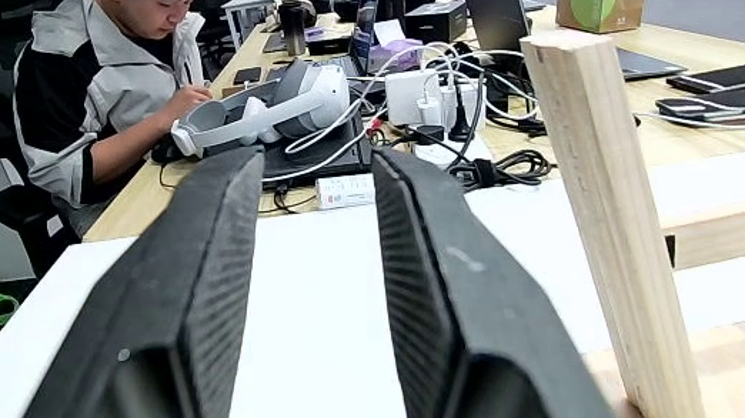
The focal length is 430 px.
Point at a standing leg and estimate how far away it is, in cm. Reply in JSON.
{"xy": [615, 234], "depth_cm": 18.1}
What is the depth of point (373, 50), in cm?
108.6
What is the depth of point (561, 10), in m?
1.273
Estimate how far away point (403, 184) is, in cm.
7.6
